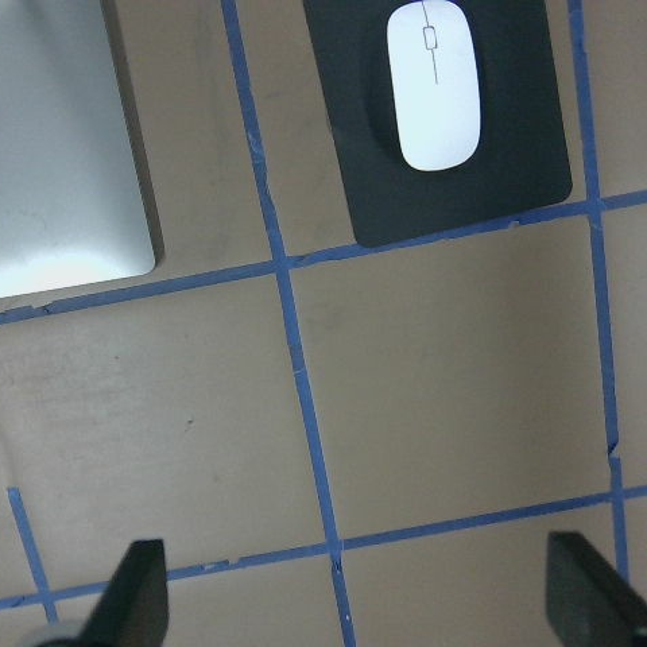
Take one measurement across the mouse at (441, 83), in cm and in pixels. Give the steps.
True size ~ 5.9 cm
Edges: (392, 90), (478, 79)
Size in pixels = sqrt((478 - 392)**2 + (90 - 79)**2) = 87 px
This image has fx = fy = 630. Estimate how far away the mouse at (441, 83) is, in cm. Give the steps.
Distance from the camera = focal length * true size / size in pixels = 630 * 5.9 / 87 = 42.7 cm
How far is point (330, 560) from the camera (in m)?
0.524
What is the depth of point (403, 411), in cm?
49.8
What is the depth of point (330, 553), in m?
0.523
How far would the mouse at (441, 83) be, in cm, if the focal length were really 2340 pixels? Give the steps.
Distance from the camera = focal length * true size / size in pixels = 2340 * 5.9 / 87 = 158.7 cm
